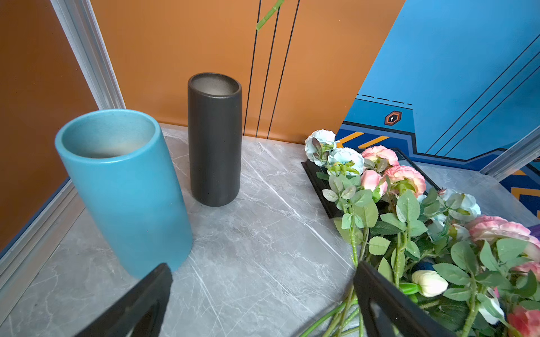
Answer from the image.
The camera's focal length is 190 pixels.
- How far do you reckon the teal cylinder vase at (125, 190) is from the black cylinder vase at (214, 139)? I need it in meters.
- roughly 0.131 meters
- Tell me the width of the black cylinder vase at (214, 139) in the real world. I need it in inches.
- roughly 3.1 inches
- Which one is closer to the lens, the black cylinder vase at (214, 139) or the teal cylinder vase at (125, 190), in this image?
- the teal cylinder vase
